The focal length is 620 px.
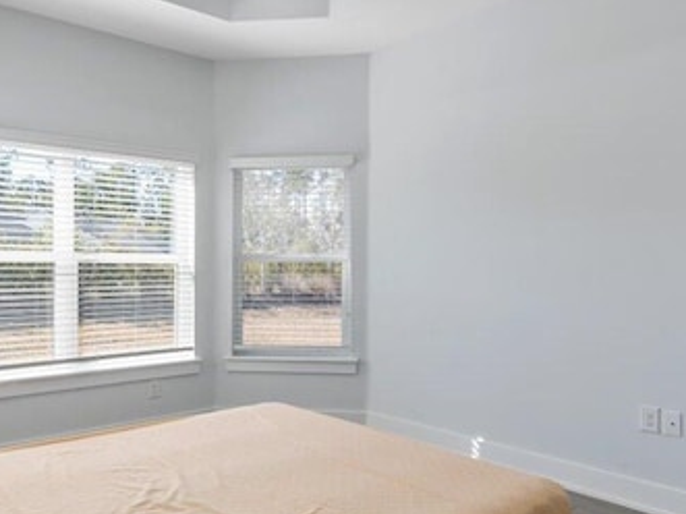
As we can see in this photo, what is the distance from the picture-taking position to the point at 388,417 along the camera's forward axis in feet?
13.5

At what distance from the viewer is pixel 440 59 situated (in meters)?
3.96

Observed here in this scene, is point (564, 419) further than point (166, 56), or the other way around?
point (166, 56)

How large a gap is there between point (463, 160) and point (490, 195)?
11.3 inches

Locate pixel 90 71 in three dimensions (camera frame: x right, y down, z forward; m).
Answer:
(-1.59, -1.16, 3.69)

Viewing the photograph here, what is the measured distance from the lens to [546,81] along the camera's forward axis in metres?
3.51

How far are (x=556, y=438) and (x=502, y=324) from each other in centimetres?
66

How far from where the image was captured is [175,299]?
4186mm

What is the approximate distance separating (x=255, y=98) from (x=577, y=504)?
313 cm

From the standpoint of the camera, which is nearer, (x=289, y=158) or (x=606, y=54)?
(x=606, y=54)

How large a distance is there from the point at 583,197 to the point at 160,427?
2420 millimetres

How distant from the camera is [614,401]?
10.6 ft

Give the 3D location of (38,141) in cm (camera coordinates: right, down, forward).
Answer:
(-179, -67, 340)

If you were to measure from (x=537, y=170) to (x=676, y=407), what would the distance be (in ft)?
4.42

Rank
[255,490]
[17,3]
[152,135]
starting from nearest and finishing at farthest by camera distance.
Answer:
[255,490] → [17,3] → [152,135]

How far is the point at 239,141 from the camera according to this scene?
432 centimetres

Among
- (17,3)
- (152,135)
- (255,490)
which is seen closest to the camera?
(255,490)

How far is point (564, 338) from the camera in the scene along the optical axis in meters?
3.41

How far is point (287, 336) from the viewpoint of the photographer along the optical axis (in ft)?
14.1

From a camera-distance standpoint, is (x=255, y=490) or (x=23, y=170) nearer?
(x=255, y=490)

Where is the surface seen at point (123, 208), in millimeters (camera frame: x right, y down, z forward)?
(-1461, -321, 3906)

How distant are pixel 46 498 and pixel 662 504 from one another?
2.76 m

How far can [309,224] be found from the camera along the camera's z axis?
435cm
